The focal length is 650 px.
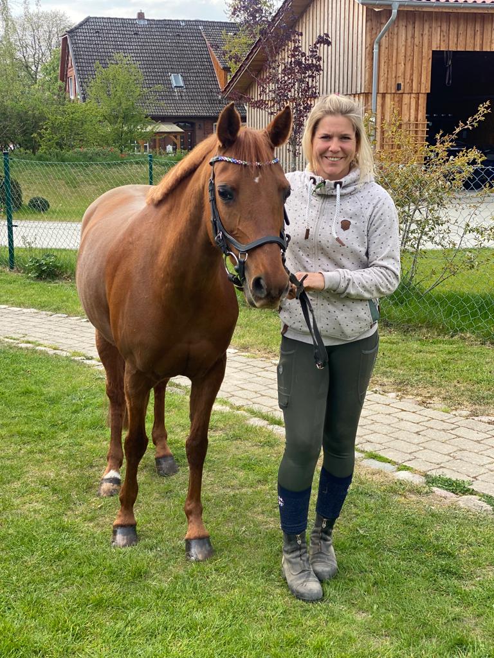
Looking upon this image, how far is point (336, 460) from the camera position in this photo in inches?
119

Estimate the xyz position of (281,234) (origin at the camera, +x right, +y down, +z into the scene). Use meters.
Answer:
(0.13, -0.35, 2.42)

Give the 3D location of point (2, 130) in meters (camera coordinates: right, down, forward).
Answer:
(-9.69, -7.90, 25.73)

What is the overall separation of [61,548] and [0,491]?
2.79 ft

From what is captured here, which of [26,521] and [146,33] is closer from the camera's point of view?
[26,521]

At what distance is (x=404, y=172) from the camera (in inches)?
283

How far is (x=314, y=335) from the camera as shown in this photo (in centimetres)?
269

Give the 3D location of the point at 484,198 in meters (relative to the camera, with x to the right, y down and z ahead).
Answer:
(2.61, -1.44, 7.14)

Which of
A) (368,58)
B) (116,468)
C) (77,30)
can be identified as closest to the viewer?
(116,468)

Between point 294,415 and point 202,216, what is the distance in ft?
3.11

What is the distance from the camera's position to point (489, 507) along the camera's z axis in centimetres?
362

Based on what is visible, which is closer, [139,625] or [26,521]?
[139,625]

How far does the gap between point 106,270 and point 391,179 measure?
4624 millimetres

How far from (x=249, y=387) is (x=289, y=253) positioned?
3063 mm

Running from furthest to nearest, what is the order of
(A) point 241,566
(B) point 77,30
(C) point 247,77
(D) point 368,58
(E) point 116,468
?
(B) point 77,30 > (C) point 247,77 > (D) point 368,58 > (E) point 116,468 > (A) point 241,566

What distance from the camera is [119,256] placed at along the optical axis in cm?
343

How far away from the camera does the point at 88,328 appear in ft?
26.4

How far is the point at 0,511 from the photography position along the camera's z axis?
12.1 feet

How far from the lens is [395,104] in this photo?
49.8 ft

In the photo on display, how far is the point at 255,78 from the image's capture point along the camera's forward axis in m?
12.3

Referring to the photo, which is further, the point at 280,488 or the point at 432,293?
the point at 432,293

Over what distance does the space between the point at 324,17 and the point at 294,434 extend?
1579 centimetres

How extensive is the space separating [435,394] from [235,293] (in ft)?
9.25
